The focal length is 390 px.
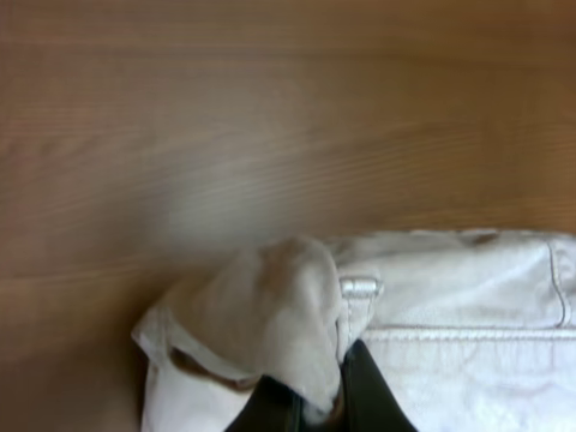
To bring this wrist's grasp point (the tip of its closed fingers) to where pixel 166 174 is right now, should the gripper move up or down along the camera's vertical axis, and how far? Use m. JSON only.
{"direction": "up", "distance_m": 0.075}

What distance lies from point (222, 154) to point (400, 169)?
8.53 inches

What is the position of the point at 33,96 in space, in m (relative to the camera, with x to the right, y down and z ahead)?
(-0.229, -0.108, 0.372)

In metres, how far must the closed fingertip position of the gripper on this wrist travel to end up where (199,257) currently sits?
0.324

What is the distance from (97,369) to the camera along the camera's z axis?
372 mm

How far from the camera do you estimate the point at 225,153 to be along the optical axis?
0.417 m

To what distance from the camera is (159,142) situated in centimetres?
40.0

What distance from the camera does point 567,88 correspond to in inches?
22.64

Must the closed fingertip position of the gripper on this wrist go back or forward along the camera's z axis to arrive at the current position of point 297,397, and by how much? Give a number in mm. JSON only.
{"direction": "back", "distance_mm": 25}

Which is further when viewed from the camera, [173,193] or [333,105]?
[333,105]

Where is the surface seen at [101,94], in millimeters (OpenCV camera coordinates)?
(-177, -116, 387)

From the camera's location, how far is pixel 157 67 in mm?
403

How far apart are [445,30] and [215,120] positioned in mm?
342

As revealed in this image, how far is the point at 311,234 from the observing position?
43.9cm

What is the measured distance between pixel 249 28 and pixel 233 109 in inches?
3.73

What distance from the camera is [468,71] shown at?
0.519 metres

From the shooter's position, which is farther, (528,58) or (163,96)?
(528,58)

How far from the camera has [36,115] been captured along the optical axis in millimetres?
372

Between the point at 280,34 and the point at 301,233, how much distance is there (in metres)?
0.226

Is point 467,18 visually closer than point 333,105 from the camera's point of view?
No

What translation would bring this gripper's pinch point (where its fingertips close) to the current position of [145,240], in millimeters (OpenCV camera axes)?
(-145, -10, 296)

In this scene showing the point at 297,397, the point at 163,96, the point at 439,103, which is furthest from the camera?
the point at 439,103

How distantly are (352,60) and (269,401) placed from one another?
0.466 metres

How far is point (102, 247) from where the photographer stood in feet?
1.245

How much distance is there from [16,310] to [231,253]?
189mm

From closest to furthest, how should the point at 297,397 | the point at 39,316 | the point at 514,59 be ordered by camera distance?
the point at 297,397, the point at 39,316, the point at 514,59

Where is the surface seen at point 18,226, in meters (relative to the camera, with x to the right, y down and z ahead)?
(-0.235, 0.009, 0.362)
